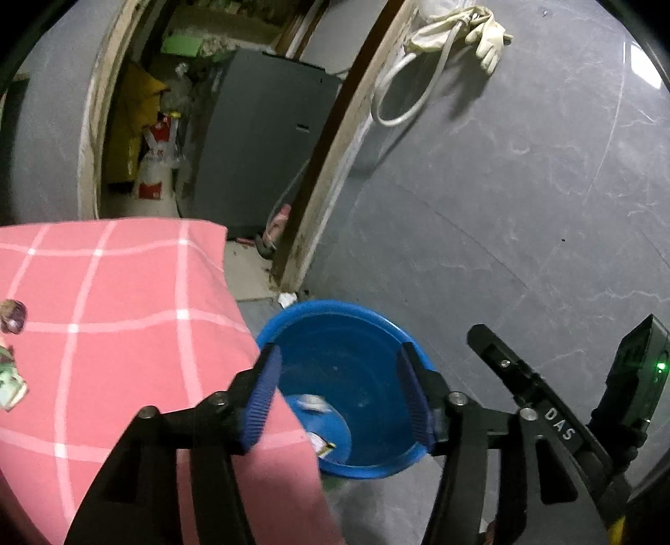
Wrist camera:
Q: Quick one: depth of the spot at (263, 86)?
A: about 71.7cm
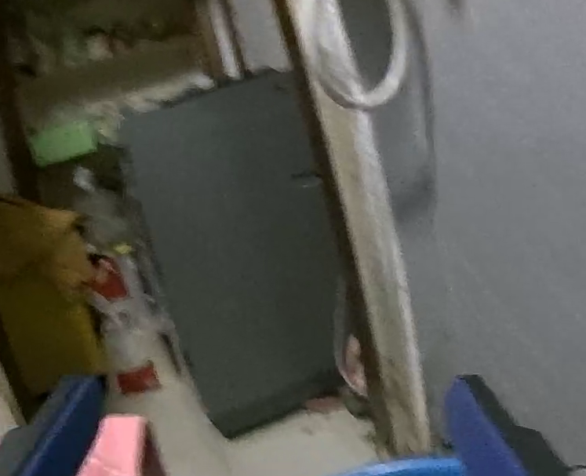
Q: Quick one: depth of the spot at (85, 428)?
A: about 9.5cm
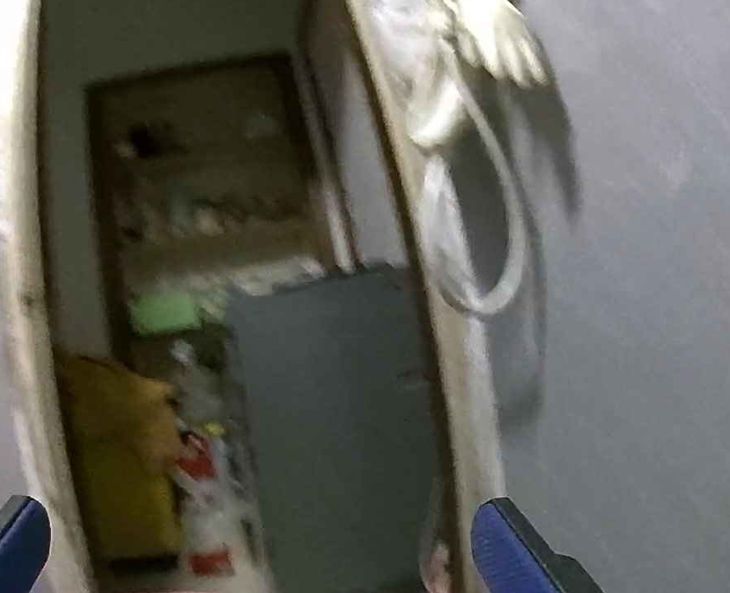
Q: Quick one: depth of the spot at (168, 222)?
A: about 198.5cm
